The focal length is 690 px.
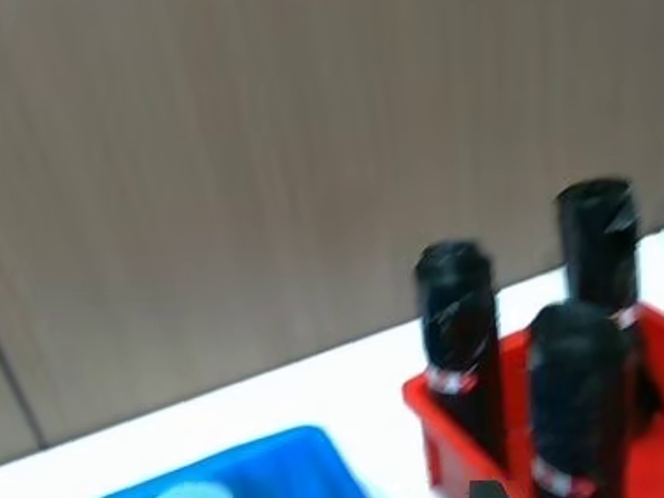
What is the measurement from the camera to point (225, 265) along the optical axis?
1.707ft

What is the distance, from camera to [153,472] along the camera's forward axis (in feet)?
1.563

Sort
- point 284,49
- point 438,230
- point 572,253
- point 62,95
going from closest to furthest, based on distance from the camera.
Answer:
point 572,253 → point 62,95 → point 284,49 → point 438,230

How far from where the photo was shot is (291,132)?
0.505 metres

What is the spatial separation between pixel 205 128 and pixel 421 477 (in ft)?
0.900

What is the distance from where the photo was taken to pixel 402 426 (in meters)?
0.487

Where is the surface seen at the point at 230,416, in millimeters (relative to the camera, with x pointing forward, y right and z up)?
(523, -78, -129)

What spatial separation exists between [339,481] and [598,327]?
0.154 metres

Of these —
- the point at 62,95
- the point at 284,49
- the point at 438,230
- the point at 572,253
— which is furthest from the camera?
the point at 438,230

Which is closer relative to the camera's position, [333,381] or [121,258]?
[121,258]

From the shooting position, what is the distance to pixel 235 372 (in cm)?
55.7

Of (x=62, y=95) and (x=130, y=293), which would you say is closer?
(x=62, y=95)

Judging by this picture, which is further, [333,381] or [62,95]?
[333,381]

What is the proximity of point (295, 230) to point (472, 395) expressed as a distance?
212 mm

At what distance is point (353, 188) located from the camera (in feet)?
1.771

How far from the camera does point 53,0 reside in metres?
0.416

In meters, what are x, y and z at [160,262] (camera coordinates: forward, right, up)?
(0.499, -0.125, -0.010)

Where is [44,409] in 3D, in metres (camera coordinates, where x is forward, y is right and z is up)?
(0.502, -0.216, -0.121)

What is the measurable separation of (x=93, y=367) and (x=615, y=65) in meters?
0.488

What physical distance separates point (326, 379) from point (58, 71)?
11.76 inches

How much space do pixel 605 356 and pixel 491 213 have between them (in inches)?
13.47

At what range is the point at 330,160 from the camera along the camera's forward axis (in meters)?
0.524

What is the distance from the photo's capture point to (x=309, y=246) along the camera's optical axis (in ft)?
1.781
